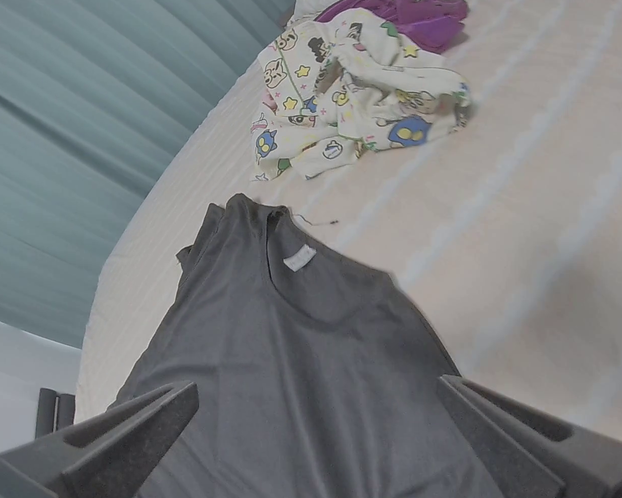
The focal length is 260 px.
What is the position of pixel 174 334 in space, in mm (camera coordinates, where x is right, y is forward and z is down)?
(-218, 376, 136)

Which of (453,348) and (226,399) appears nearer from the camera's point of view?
(453,348)

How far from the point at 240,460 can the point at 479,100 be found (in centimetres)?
43.4

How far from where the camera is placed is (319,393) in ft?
0.64

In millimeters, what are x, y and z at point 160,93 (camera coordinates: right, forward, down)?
(-793, 1149, -824)

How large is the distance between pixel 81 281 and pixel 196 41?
174.5 centimetres

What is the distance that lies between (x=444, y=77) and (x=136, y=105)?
1527 mm

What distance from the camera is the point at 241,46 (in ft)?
3.88

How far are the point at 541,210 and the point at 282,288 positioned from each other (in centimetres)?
23.7

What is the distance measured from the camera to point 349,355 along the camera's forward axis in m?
0.20

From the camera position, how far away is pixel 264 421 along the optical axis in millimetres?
215

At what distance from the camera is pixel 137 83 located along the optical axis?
3.481 feet

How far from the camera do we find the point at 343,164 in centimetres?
30.0

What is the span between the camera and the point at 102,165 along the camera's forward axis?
1.21m

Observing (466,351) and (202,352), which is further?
(202,352)

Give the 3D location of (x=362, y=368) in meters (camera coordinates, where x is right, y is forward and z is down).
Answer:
(0.039, 0.186, 0.091)

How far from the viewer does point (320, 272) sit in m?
0.25

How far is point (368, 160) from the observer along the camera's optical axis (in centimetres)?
28.2

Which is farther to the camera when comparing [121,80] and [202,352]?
[121,80]

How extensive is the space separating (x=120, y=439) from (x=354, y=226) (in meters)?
0.24

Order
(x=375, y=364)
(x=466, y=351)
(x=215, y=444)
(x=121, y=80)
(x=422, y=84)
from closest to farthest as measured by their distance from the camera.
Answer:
(x=466, y=351)
(x=375, y=364)
(x=422, y=84)
(x=215, y=444)
(x=121, y=80)

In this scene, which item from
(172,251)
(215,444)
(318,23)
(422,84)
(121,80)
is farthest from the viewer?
(121,80)

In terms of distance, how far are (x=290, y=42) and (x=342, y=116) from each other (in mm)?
175
